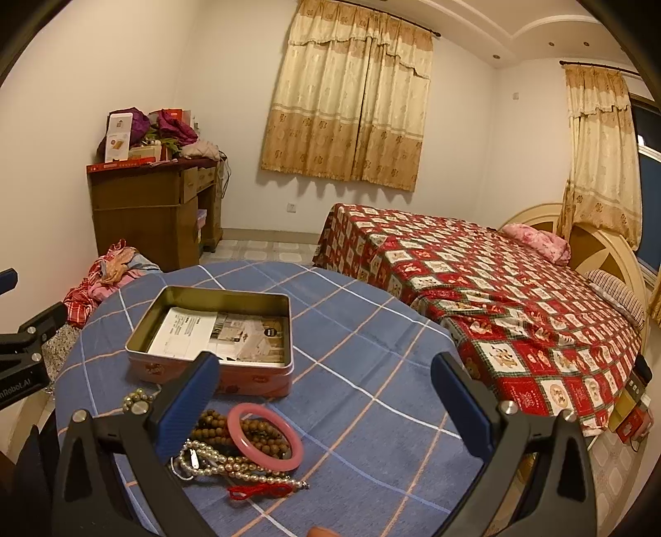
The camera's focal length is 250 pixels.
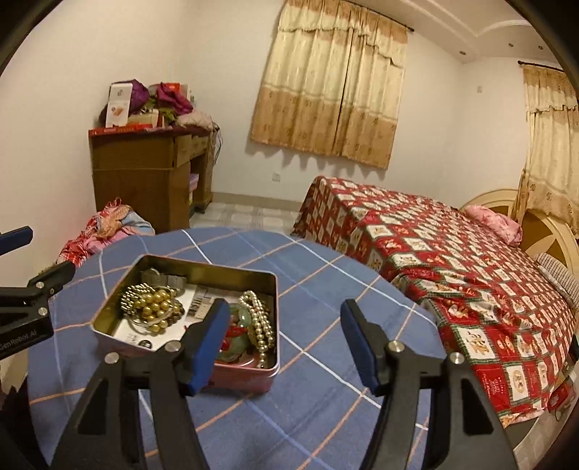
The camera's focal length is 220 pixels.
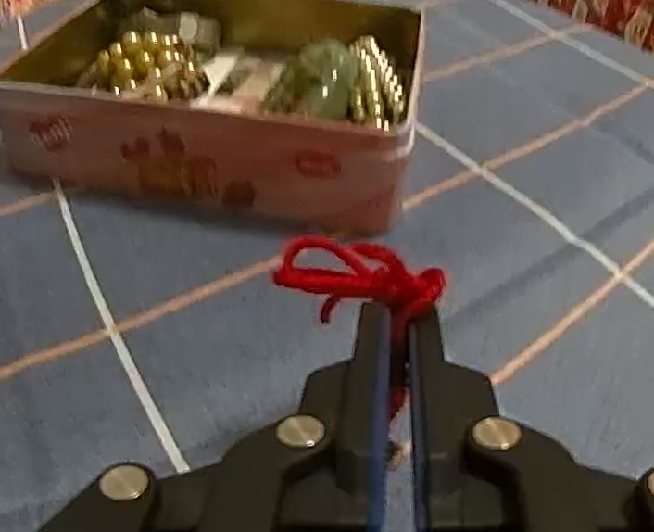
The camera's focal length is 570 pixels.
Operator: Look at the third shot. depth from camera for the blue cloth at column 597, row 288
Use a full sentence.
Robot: In camera coordinates, the blue cloth at column 597, row 288 has a depth of 0.21 m.
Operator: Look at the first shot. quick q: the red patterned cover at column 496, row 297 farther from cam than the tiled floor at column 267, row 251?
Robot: No
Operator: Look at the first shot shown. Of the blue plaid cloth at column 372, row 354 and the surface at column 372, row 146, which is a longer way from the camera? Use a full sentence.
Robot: Between the blue plaid cloth at column 372, row 354 and the surface at column 372, row 146, the greater distance from the camera belongs to the surface at column 372, row 146.
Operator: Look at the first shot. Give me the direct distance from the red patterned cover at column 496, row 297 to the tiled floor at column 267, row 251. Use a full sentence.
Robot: The red patterned cover at column 496, row 297 and the tiled floor at column 267, row 251 are 1.96 m apart.
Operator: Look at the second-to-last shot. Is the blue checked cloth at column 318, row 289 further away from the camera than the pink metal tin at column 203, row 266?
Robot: Yes
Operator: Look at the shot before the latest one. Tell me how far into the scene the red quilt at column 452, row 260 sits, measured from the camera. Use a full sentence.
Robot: The distance from the camera to the red quilt at column 452, row 260 is 0.53 m.
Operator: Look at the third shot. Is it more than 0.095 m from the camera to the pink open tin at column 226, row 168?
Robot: Yes
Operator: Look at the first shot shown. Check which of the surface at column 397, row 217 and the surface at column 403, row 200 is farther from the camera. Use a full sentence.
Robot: Seen from the camera, of the surface at column 397, row 217 and the surface at column 403, row 200 the further one is the surface at column 403, row 200.
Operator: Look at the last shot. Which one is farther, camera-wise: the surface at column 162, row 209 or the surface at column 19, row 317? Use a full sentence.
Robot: For the surface at column 162, row 209 versus the surface at column 19, row 317, the deeper object is the surface at column 162, row 209.
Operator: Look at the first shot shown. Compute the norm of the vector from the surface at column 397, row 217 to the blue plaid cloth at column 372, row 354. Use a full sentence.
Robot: The blue plaid cloth at column 372, row 354 lies at a distance from the surface at column 397, row 217 of about 1.18 m.
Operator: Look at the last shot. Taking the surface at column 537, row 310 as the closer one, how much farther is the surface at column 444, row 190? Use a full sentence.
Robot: The difference in camera distance, the surface at column 444, row 190 minus the surface at column 537, row 310, is 0.05 m.
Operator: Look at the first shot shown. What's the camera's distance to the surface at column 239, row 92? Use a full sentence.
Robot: The surface at column 239, row 92 sits 1.69 m from the camera.
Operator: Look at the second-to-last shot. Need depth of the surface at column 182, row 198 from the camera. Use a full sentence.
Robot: The range from the camera to the surface at column 182, row 198 is 1.28 m.
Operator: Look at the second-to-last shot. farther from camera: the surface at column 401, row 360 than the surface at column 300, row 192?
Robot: No
